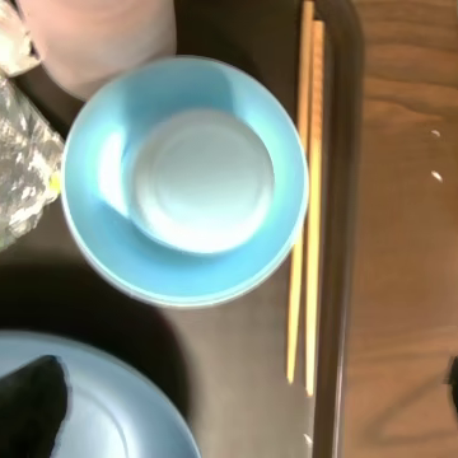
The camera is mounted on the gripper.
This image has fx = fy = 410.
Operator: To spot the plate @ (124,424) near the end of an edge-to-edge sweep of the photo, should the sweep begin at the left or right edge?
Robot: Right
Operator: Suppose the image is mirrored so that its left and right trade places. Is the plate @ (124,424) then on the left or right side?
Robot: Right
